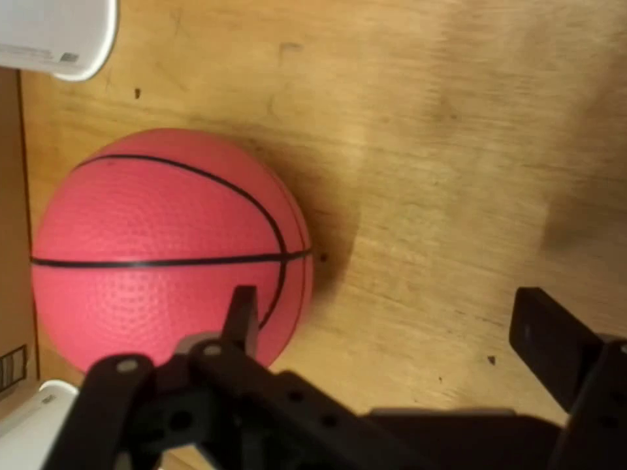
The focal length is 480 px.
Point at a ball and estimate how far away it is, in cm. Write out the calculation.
Position in the image: (157, 215)
Endpoints: (33, 255), (311, 242)
Span in the image = sqrt((311 - 33)^2 + (255 - 242)^2) = 278 px
Real span ≈ 11.3 cm
Depth = focal length * real span / span in the image = 480 * 11.3 / 278 = 19.5 cm
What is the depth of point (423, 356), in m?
0.241
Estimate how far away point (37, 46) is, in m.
0.255
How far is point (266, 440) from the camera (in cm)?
9.4
